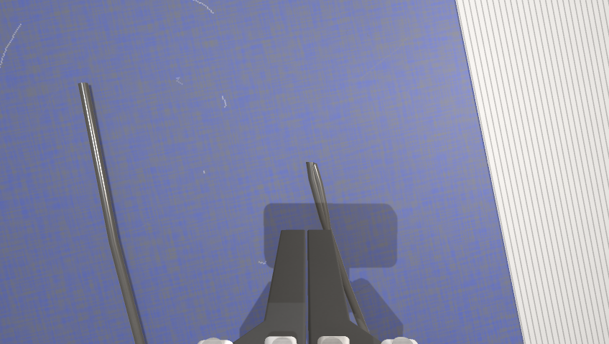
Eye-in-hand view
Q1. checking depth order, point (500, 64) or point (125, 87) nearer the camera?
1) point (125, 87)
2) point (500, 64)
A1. 1

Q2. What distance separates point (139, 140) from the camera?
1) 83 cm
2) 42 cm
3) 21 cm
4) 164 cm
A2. 3

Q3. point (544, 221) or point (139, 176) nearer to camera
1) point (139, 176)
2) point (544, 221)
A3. 1

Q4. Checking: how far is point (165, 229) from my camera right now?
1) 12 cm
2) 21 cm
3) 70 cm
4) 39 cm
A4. 2

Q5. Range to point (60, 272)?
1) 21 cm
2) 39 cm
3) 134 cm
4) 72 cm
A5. 1

